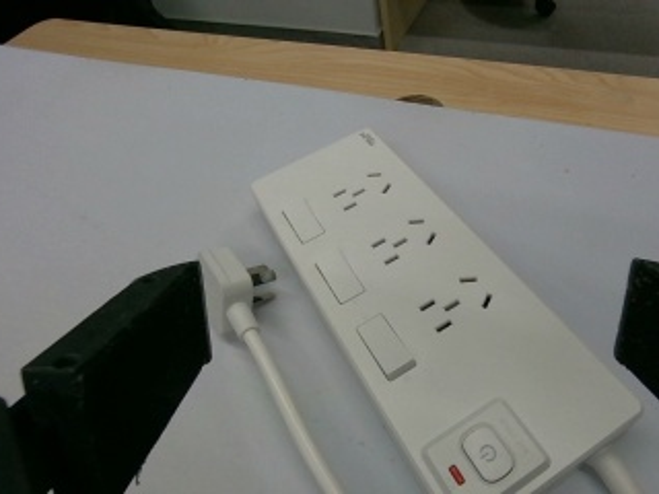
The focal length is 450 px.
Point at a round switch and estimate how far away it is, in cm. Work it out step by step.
Location: (482, 451)
Opposite edges: (472, 463), (503, 443)
Size in the image = √((503 - 472)² + (463 - 443)²) = 37 px
Physical size ≈ 1.4 cm
Depth = focal length × physical size / size in the image = 450 × 1.4 / 37 = 17.0 cm
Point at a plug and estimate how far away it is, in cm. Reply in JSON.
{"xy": [229, 289], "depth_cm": 21.3}
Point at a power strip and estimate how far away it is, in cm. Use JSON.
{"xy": [431, 299], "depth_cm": 20.7}
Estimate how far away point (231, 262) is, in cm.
22.4
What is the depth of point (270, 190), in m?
0.265
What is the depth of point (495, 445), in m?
0.164
